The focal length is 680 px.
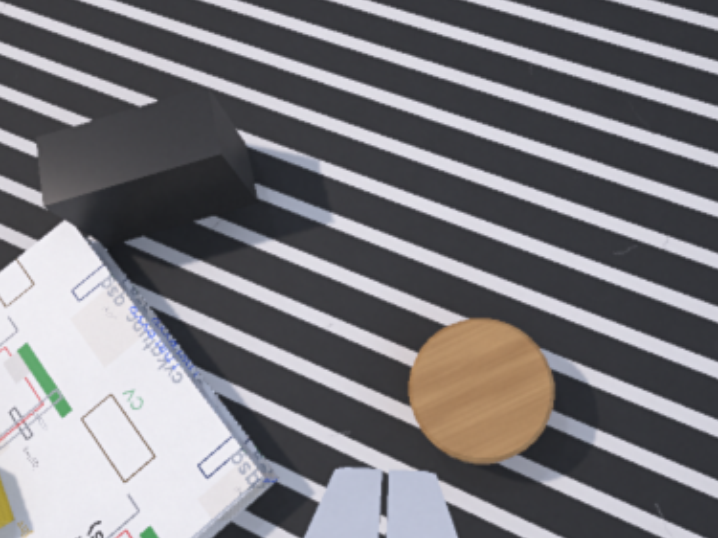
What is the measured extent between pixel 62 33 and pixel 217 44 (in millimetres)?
73

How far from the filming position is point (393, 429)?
233 millimetres

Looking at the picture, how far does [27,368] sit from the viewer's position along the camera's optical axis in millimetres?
241

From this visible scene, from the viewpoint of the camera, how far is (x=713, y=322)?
22.6 cm

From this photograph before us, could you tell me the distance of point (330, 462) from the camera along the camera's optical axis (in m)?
0.23

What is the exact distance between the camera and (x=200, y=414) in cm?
22.6

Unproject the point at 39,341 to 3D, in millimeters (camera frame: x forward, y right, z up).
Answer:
(244, -113, -26)

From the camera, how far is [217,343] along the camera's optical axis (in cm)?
25.3

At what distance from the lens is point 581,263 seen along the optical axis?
0.24m

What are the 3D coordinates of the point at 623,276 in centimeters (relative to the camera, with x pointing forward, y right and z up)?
(23.6, 9.3, -0.3)

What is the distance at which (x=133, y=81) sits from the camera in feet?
0.96
